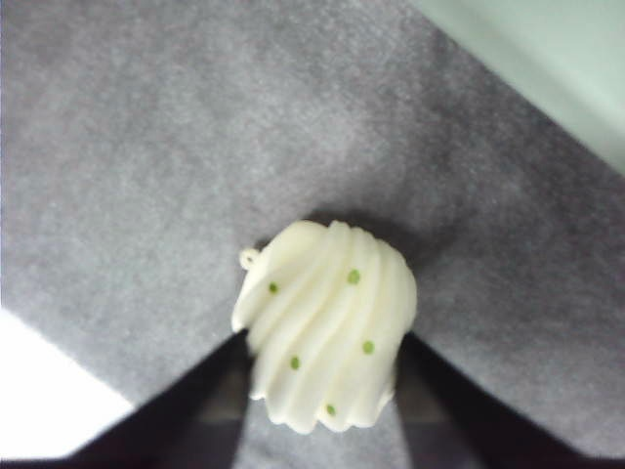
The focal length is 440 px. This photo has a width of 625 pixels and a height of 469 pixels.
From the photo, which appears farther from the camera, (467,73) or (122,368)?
(122,368)

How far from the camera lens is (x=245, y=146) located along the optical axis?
0.408 feet

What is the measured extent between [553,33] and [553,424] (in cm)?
10.9

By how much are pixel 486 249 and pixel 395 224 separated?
26 mm

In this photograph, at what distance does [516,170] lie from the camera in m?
0.117

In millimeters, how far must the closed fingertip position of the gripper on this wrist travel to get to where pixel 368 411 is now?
24

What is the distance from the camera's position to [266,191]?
0.127 m

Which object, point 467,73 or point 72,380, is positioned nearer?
point 467,73

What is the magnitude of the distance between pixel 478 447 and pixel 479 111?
0.082 m

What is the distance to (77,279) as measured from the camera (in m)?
0.141

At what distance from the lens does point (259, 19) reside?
0.116 metres

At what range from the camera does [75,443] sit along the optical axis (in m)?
0.156

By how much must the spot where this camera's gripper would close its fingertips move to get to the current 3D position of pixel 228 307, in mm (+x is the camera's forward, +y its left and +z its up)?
(13, 30, 7)

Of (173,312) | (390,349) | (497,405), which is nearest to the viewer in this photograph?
(497,405)

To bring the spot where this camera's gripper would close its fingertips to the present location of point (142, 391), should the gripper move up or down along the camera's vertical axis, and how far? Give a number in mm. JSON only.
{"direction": "down", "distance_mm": 23}

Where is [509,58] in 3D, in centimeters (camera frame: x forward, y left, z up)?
(10.8, -4.6, 4.3)

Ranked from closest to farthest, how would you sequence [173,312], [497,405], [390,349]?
1. [497,405]
2. [390,349]
3. [173,312]

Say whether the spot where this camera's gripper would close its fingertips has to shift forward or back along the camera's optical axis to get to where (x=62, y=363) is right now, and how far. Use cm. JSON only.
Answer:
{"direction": "forward", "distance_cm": 2.6}

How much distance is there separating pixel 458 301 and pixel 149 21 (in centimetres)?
11.6

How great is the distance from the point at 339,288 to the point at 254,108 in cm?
5.5

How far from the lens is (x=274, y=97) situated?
120 millimetres

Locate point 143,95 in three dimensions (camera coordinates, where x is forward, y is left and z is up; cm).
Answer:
(12.4, 5.0, 3.9)

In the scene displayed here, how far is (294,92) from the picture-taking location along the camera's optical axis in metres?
0.119

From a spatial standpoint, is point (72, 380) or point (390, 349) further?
point (72, 380)

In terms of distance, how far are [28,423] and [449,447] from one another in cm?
15.2

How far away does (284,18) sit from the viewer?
4.55 inches

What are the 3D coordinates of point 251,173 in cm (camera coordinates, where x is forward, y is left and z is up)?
(12.6, 2.0, 1.7)
